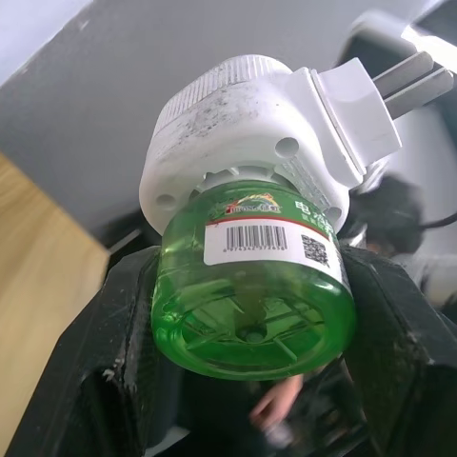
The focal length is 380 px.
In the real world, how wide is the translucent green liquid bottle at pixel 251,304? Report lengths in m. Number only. 0.036
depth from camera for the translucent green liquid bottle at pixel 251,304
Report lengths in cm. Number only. 6.8
